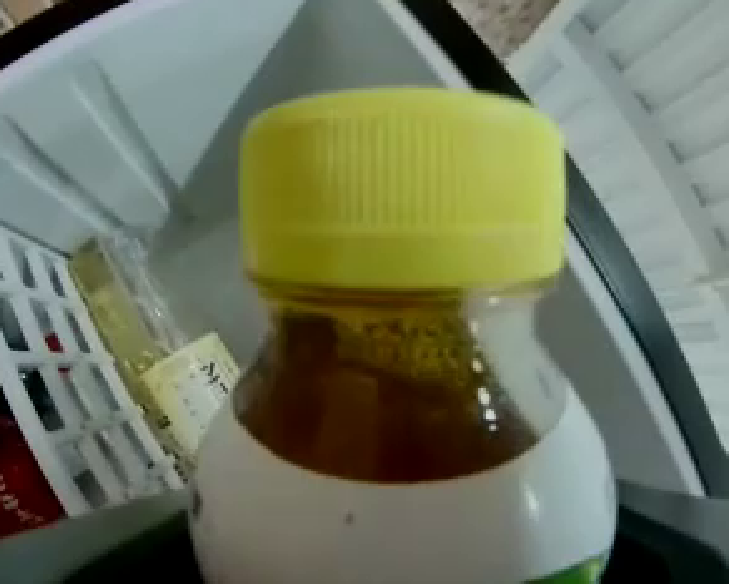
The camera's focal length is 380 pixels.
camera to the spot at pixel 547,73 distance pls Roughly 179.2 centimetres
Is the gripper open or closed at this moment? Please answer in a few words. Closed around an object
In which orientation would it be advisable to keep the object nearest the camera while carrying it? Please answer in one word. Upright
What's the camera's distance to the pale-labelled bottle at 166,377? Roughly 20.1 centimetres
Measure the straight-line distance from the pale-labelled bottle at 166,377 to the point at 331,36. Roughly 19.8 centimetres
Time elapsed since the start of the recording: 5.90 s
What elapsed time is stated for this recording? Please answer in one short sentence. The stated elapsed time is 5.90 s.
depth of the point at 331,36 Roughly 15.3 centimetres
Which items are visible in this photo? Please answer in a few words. Yellow-capped bottle, white slotted basket, clear labelled container
